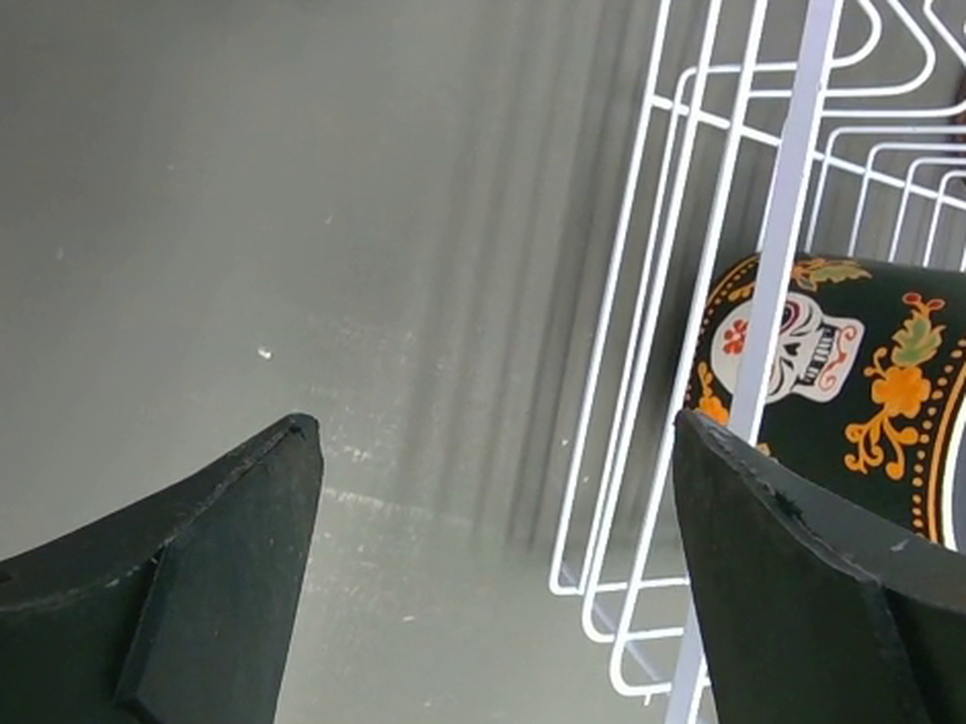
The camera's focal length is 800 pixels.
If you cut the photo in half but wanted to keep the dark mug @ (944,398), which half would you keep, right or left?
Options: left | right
right
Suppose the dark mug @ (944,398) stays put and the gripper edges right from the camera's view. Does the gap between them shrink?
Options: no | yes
yes
